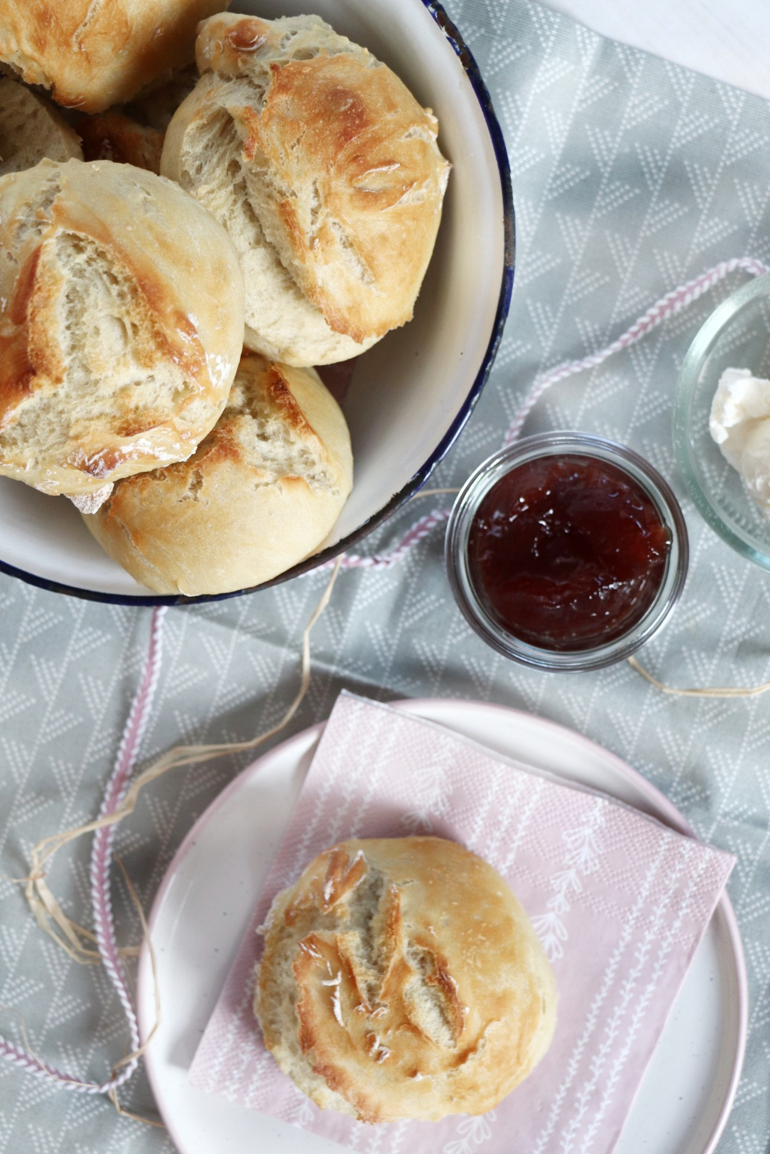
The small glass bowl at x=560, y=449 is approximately 7 cm in width.
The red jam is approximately 6 cm in width.
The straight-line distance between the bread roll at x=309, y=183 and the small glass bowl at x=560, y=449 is 13 cm.
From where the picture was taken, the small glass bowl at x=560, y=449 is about 42 cm away.
